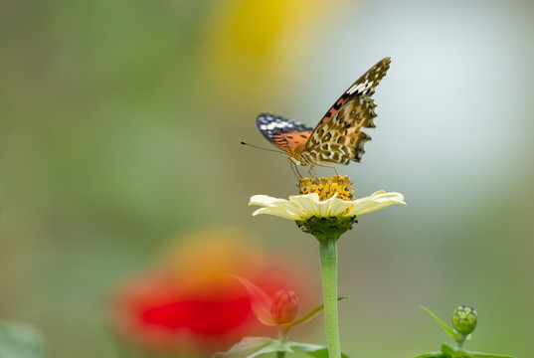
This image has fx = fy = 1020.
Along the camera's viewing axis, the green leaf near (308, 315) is 0.323 meters out.
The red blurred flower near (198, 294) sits 0.407 meters from the camera.
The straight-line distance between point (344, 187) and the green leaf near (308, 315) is 0.061 meters.
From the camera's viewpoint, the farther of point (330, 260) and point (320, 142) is point (320, 142).
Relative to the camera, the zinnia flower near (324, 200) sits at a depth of 0.357 meters.
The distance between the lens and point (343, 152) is 0.394 meters.
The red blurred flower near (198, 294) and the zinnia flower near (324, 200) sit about 0.079 meters from each other.
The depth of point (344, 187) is 0.367 meters.
